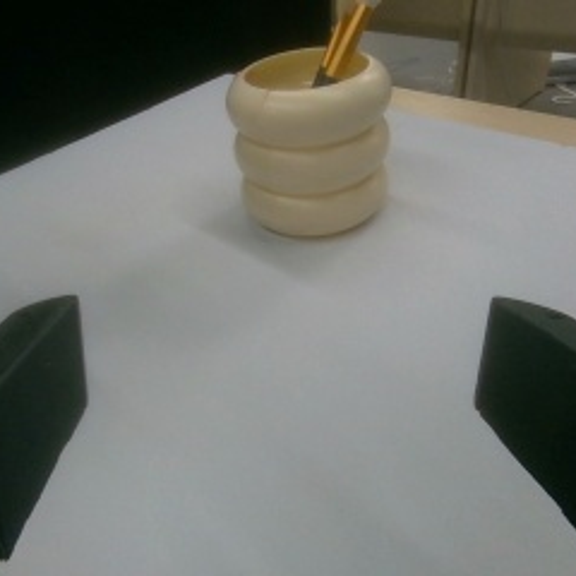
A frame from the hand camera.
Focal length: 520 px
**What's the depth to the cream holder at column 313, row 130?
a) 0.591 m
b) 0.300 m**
b) 0.300 m

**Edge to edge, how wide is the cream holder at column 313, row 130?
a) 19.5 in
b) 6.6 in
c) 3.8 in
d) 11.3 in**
c) 3.8 in

